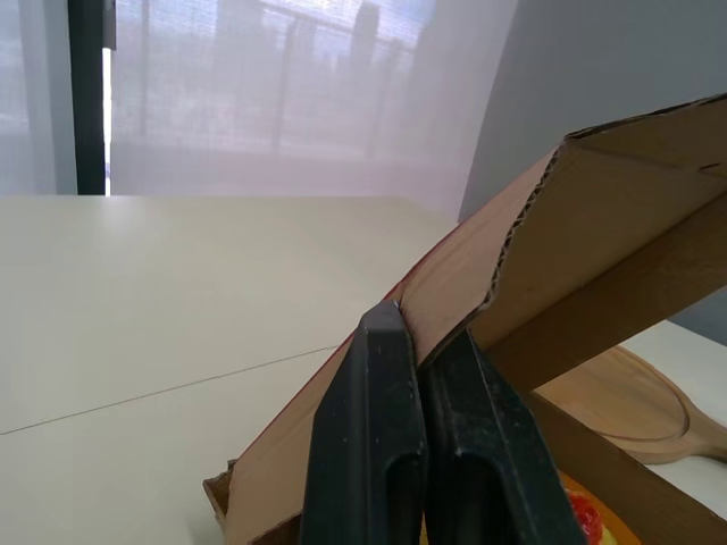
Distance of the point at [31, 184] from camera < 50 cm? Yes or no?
No
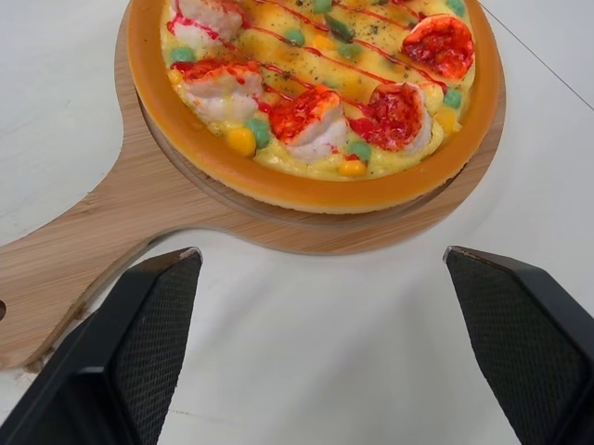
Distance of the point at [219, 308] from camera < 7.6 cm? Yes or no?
No
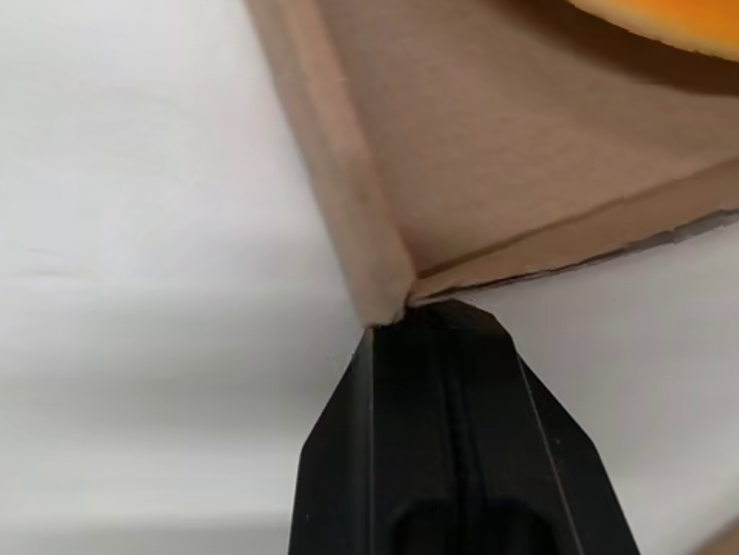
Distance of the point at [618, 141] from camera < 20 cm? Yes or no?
Yes
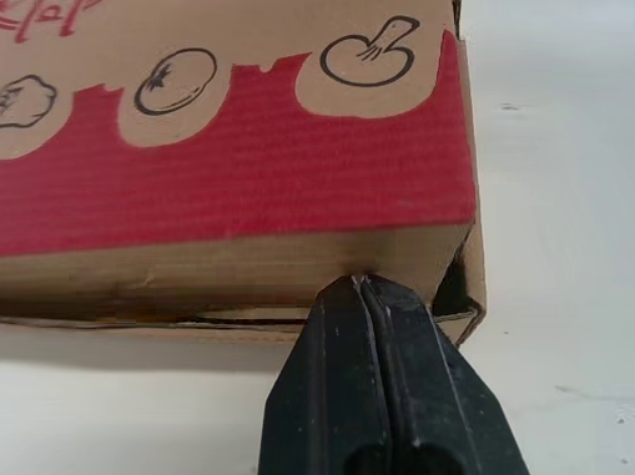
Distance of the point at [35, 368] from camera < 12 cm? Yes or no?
No
